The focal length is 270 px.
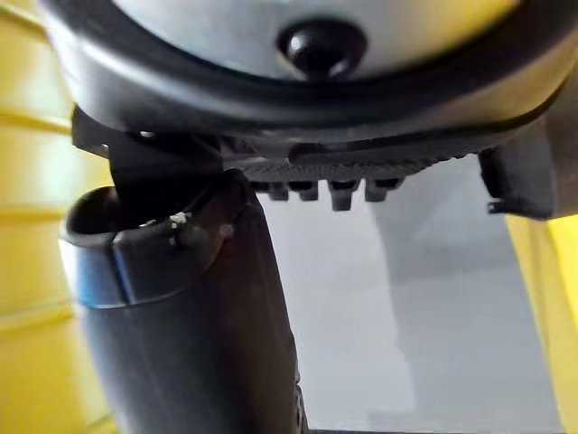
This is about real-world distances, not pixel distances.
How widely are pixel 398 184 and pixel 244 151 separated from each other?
70 mm

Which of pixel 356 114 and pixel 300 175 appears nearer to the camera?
pixel 356 114

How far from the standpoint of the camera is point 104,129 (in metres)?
0.067

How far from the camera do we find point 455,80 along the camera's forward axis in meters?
0.056

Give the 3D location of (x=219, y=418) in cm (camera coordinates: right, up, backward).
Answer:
(-1.7, -4.4, -6.1)

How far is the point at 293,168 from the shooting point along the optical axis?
0.094 metres

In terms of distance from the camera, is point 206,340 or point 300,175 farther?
point 300,175

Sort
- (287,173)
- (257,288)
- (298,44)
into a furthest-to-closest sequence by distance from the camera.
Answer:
(287,173) → (257,288) → (298,44)

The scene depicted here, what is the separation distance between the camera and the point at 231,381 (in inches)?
2.40

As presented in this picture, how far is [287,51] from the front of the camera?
0.053 metres

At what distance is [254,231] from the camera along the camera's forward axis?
0.075 m

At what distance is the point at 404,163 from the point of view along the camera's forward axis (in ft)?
0.286

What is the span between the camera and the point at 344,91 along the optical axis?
58 mm

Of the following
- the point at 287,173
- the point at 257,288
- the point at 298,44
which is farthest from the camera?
the point at 287,173

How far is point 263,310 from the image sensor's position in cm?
7.2

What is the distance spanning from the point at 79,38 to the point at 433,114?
0.239ft

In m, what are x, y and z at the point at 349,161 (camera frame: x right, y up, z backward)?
(0.017, 0.019, -0.085)

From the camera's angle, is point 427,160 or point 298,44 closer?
point 298,44

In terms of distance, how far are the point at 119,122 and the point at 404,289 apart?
514 millimetres

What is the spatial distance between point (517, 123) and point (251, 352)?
0.283 ft

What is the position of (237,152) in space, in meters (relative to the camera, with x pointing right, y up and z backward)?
(-0.017, 0.021, -0.081)

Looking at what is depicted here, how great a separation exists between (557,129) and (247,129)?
6.77 inches
